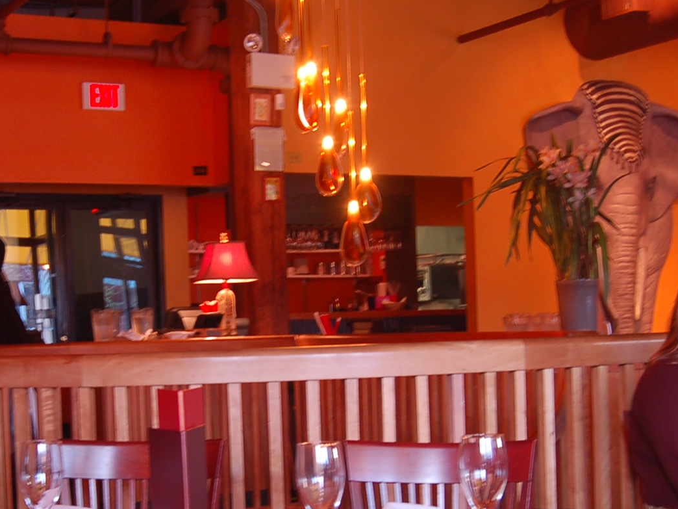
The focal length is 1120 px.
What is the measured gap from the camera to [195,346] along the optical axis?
5475 mm

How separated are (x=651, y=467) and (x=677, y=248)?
25.5 ft

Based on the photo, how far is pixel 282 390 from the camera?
3554mm

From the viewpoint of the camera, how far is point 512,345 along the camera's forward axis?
3.64 metres

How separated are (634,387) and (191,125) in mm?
6211

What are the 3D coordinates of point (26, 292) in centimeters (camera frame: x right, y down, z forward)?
(-282, 34, 991)

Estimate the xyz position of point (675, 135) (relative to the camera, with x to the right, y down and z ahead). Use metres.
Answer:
(3.12, -1.09, 10.80)

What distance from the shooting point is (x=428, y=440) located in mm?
3587

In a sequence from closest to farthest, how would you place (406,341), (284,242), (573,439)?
(573,439), (406,341), (284,242)

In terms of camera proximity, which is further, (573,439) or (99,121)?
(99,121)

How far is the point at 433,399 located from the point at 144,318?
326cm

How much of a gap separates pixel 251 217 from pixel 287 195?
253 cm

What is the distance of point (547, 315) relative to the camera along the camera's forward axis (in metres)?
6.57

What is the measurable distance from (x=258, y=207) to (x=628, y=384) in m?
4.99

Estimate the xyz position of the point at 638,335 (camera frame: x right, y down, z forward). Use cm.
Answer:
(104, 29, 398)

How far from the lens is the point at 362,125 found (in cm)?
622

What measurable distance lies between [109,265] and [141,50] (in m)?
2.18

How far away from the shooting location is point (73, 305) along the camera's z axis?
33.2ft

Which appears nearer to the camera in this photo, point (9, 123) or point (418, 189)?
point (9, 123)

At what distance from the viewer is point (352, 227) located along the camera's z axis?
18.4 ft

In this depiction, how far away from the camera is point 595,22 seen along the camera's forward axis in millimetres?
9647

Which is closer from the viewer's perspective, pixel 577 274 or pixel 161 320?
pixel 577 274

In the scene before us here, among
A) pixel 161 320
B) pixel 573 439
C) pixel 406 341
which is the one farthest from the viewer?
pixel 161 320
